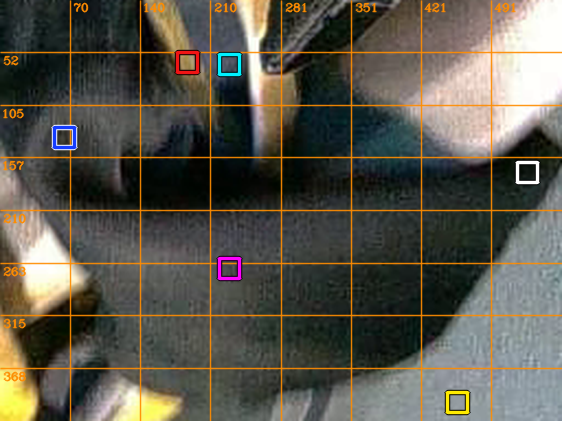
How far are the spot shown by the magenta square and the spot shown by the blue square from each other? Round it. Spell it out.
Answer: three centimetres
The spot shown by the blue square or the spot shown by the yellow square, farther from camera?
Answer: the spot shown by the yellow square
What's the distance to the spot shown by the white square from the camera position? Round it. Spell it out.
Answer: fourteen centimetres
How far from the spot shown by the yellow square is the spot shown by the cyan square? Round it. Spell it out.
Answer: forty-four centimetres
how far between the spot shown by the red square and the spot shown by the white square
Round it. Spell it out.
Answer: six centimetres
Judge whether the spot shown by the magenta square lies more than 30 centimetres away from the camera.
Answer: nope
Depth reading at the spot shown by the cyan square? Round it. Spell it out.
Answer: twelve centimetres
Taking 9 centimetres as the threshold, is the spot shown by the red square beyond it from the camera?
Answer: yep
